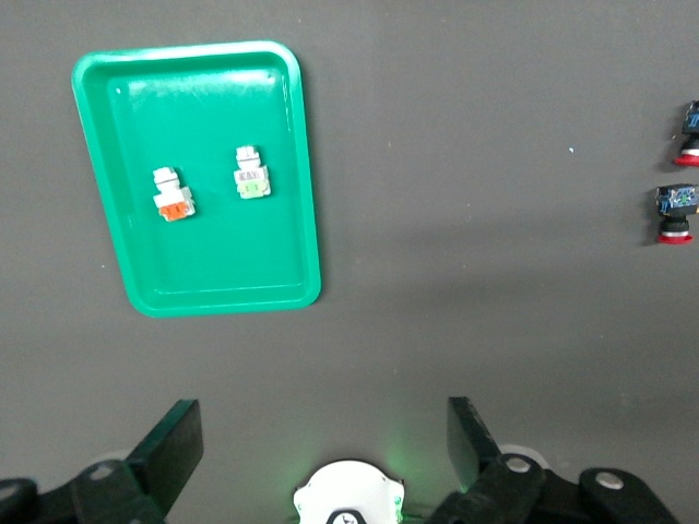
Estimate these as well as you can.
> I need the width of the green tray. Say it as you would aloud.
two hundred sixty-three millimetres
